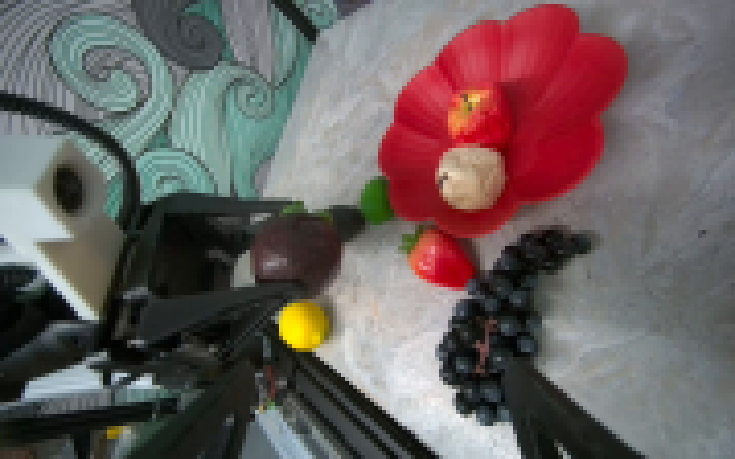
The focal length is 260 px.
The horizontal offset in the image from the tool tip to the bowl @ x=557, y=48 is 7.4 in to the right.
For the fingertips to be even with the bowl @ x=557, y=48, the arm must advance 9.9 in.
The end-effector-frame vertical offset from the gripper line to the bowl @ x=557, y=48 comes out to 4.8 in up.
